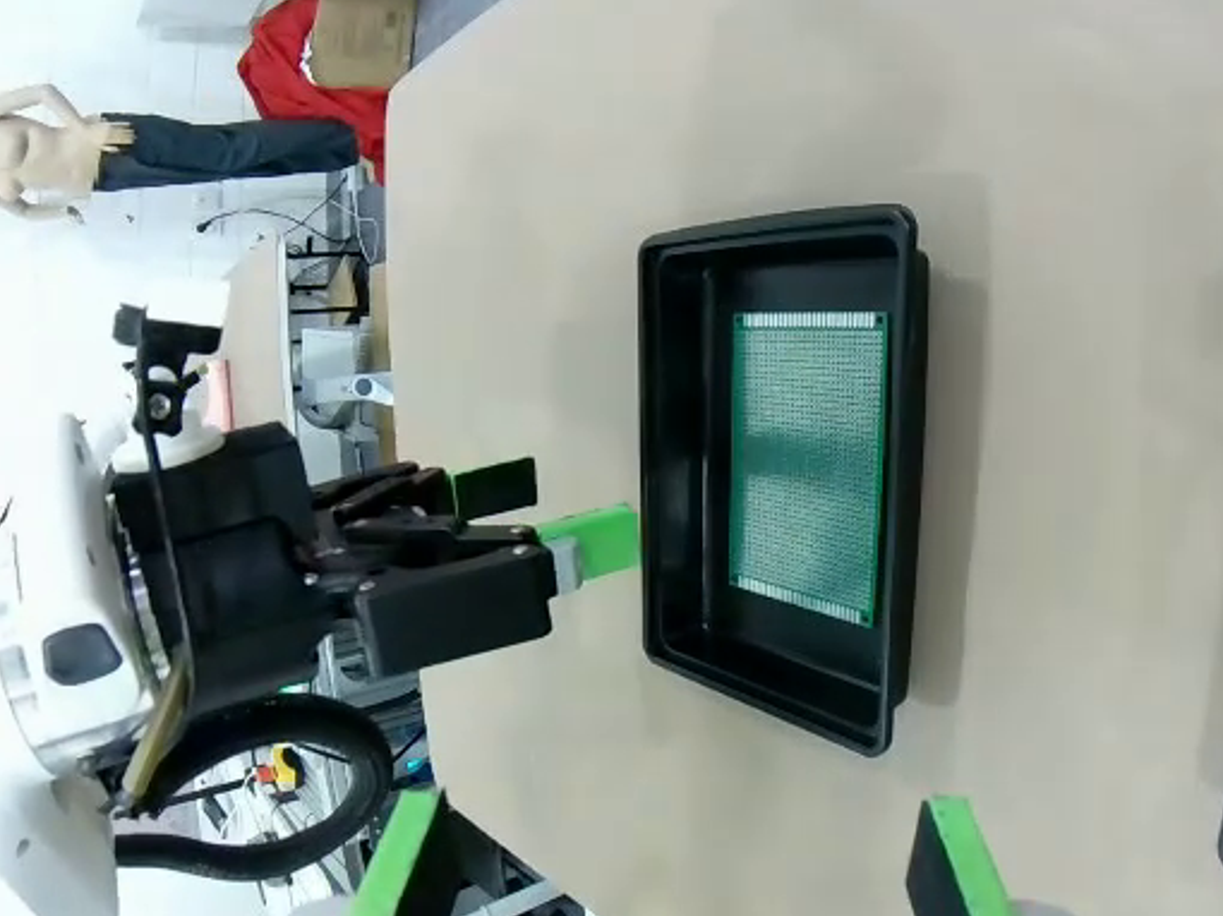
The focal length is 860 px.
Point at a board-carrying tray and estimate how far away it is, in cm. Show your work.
Pixel: (780, 322)
Edge pixels: (782, 217), (782, 718)
Size in the image = 718 - 217 = 501 px
Real size ~ 18.9 cm
Distance from the camera = focal length * real size / size in the image = 860 * 18.9 / 501 = 32.4 cm
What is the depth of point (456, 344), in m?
0.549
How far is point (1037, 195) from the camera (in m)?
0.242
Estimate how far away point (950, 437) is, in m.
0.287
